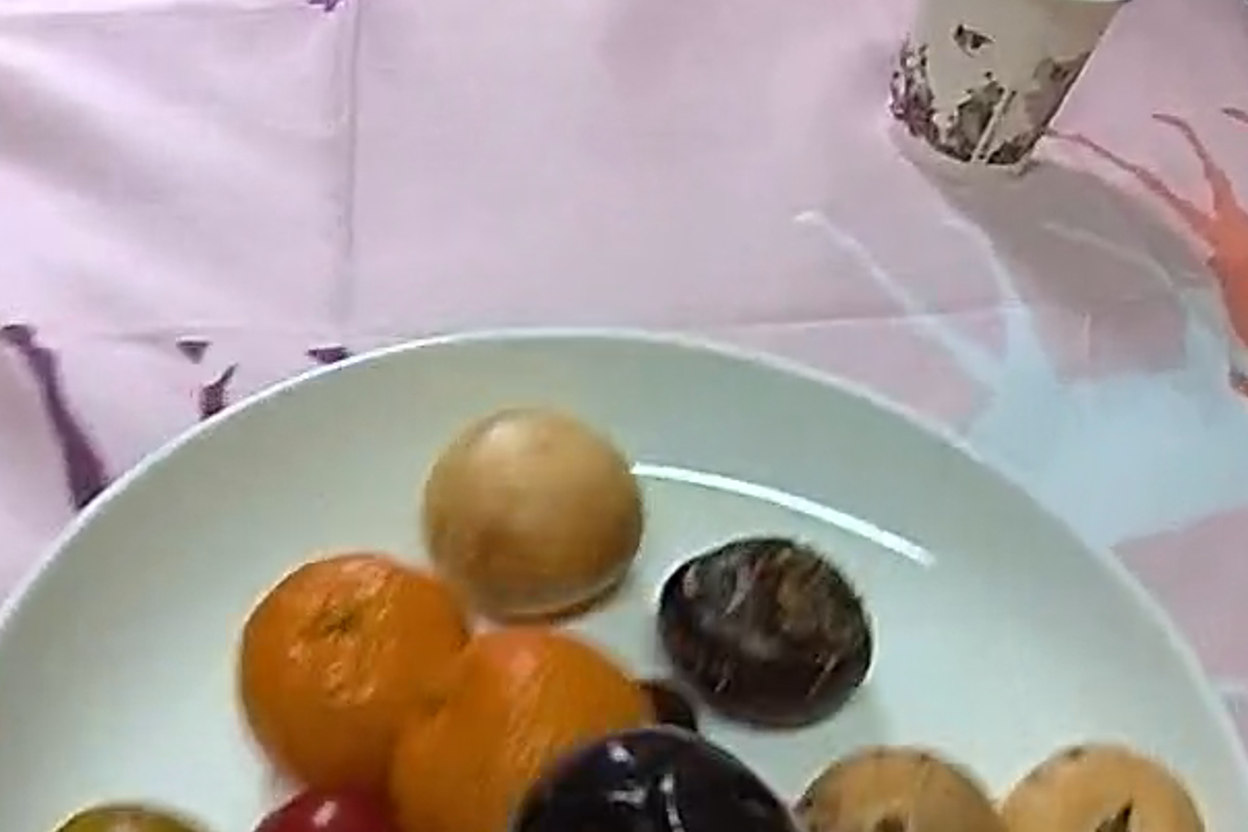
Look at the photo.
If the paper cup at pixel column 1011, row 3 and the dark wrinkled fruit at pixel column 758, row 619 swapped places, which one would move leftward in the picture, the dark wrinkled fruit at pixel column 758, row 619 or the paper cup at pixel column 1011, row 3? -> the paper cup
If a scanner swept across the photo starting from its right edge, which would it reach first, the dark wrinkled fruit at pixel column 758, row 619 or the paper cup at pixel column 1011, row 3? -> the paper cup
